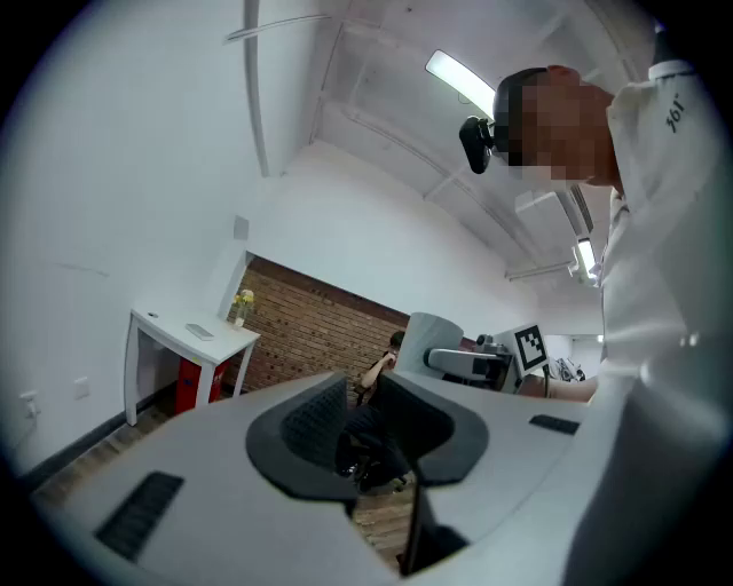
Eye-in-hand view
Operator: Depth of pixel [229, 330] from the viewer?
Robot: Depth: 42.2in.
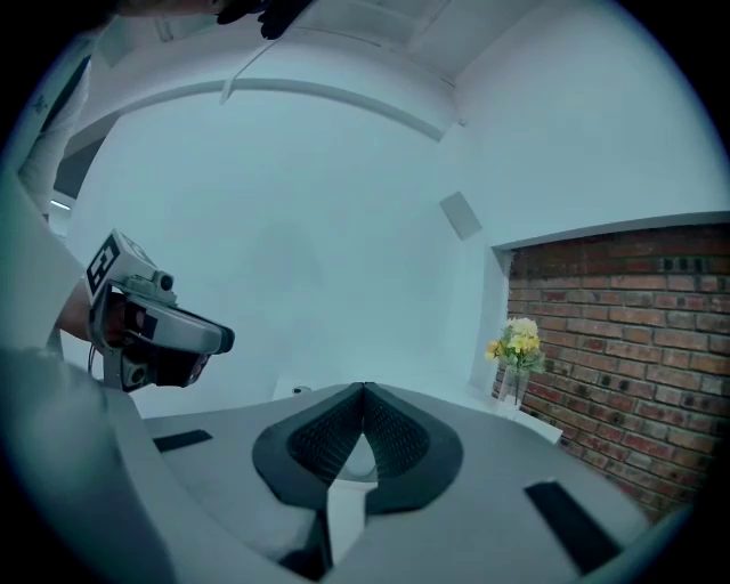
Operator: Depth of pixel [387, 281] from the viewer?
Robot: Depth: 27.8in.
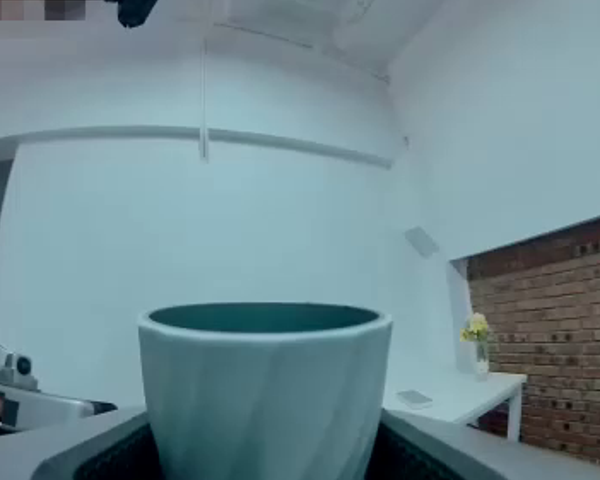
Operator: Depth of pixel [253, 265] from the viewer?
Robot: Depth: 47.4in.
